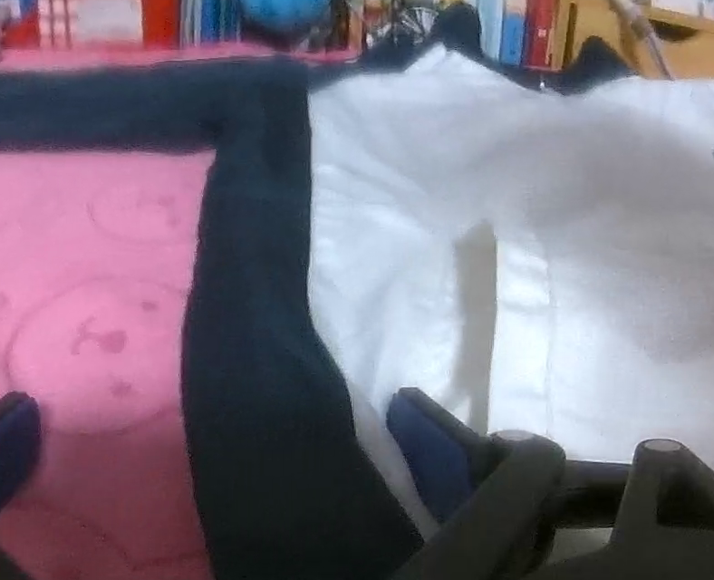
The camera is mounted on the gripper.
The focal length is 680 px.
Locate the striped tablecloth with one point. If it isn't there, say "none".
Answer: none
Estimate depth: the jacket at x=581, y=238. If it isn't there, say "none".
Answer: around 0.246 metres
For this photo, is point x=543, y=306 or point x=114, y=235 closer to the camera?
Answer: point x=543, y=306
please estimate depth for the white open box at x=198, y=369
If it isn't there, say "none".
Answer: none
